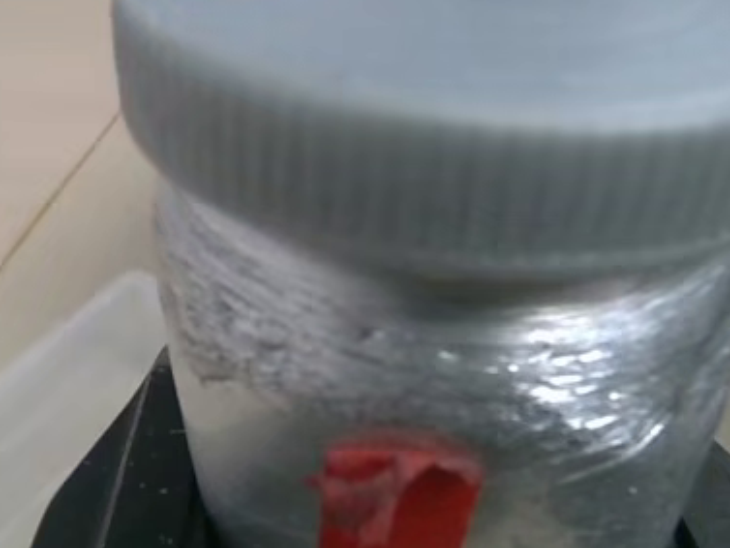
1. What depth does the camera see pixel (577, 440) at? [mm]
55
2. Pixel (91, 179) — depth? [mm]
386
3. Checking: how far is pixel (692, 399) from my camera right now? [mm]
58
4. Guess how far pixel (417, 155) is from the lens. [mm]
49
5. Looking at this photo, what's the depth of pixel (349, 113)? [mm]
49
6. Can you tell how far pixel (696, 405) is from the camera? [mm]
58
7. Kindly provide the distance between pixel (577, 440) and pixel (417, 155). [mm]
24
